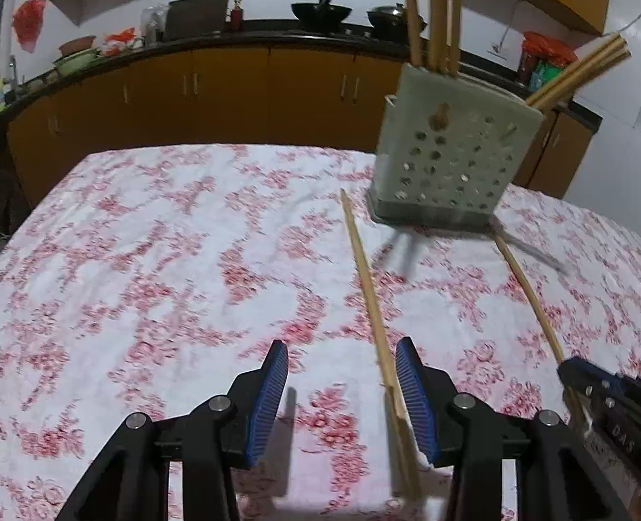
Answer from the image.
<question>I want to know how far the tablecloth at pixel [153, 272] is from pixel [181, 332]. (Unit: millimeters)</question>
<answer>62</answer>
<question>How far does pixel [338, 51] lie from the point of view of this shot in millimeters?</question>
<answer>1060</answer>
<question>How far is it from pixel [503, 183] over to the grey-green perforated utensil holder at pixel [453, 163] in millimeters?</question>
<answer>65</answer>
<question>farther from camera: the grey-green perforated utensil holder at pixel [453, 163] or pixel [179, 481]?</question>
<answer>grey-green perforated utensil holder at pixel [453, 163]</answer>
